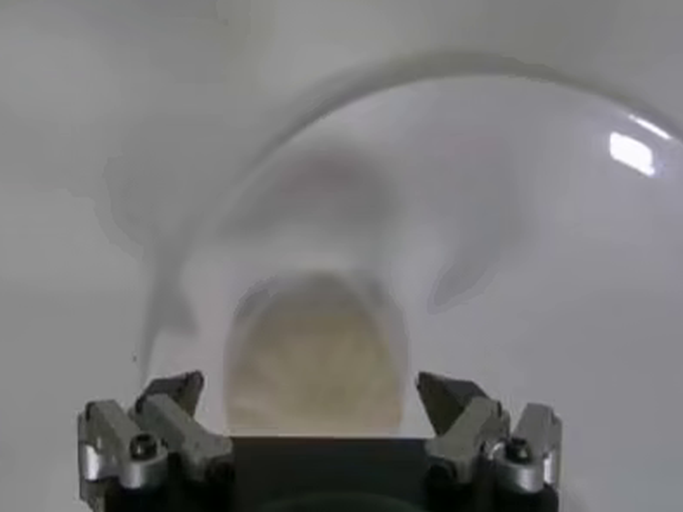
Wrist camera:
The spot at (x=621, y=161) sits 288 millimeters from the camera.
Measured from the camera, the plate @ (x=590, y=277) is 296 millimeters away.
From the lens, the spot at (x=45, y=7) is about 276 millimeters away.
